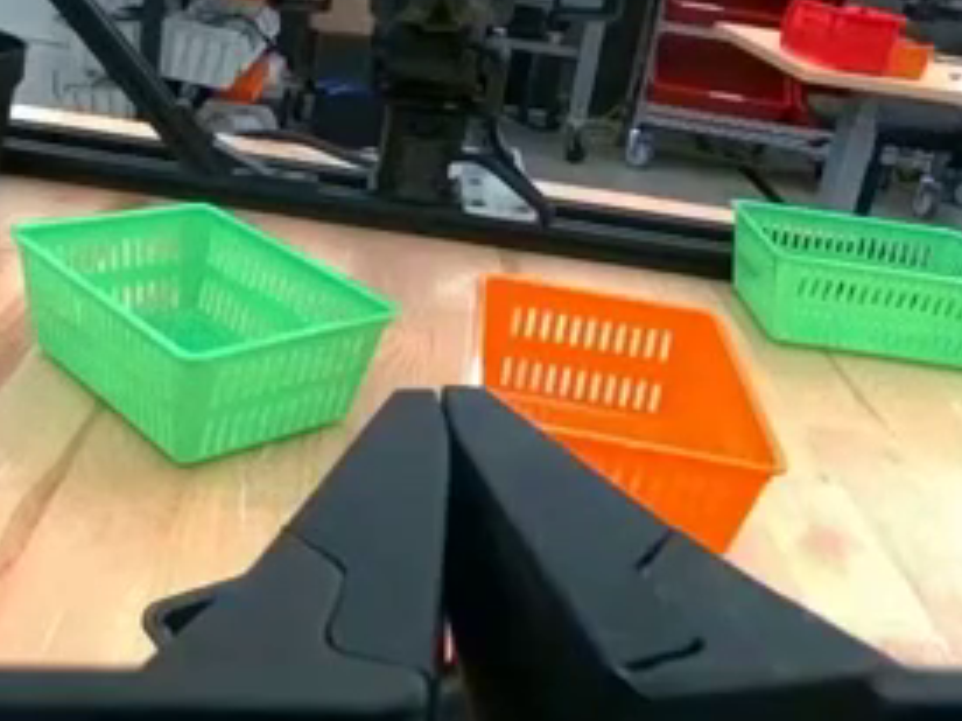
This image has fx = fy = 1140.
Would the horizontal pixel coordinate of the centre be smaller than that of the green slotted plastic basket at (243,386)?
Answer:
No.
Which side of the green slotted plastic basket at (243,386) do I nudge, right or left, so it ends up farther from the middle of the image?
Answer:
Right.
